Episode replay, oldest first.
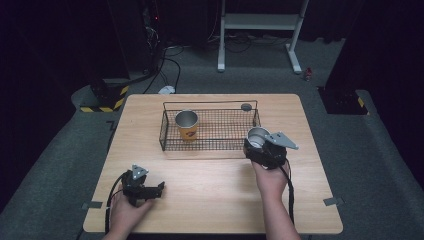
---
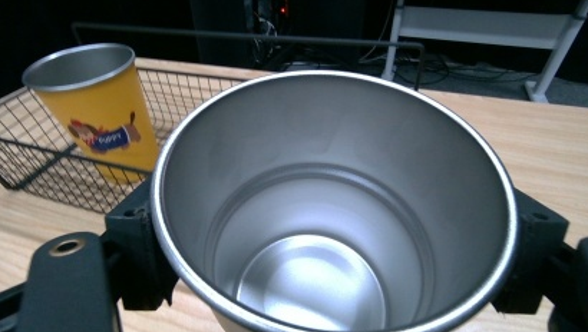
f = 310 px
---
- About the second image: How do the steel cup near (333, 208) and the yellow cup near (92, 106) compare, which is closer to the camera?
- The steel cup.
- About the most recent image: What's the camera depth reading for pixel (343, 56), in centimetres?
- 164.2 cm.
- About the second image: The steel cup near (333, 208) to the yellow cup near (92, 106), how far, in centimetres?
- 22.3 cm.
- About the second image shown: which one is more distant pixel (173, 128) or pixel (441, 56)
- Pixel (441, 56).
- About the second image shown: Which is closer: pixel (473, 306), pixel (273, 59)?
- Pixel (473, 306).
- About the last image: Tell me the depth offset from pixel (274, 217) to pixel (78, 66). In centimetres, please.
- 17.2 cm.
